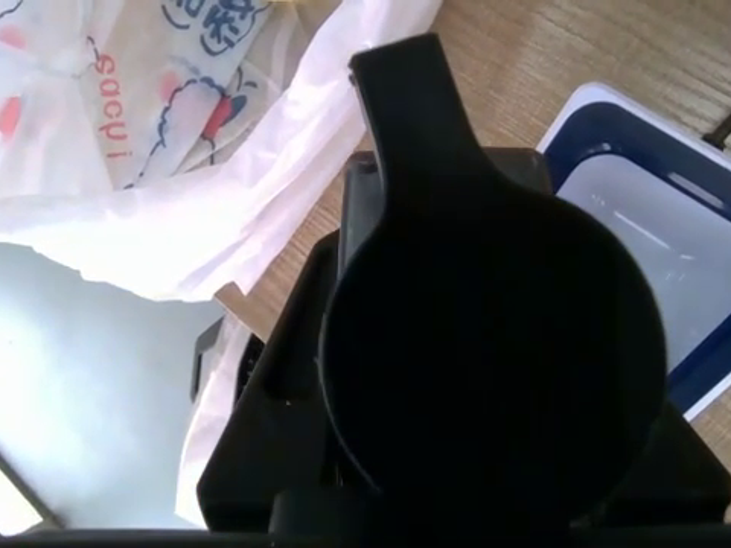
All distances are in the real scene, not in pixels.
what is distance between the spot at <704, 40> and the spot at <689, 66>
10 mm
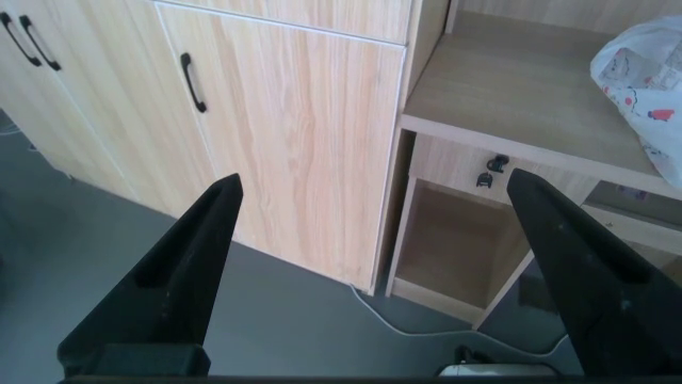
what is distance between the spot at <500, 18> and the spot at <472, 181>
425 mm
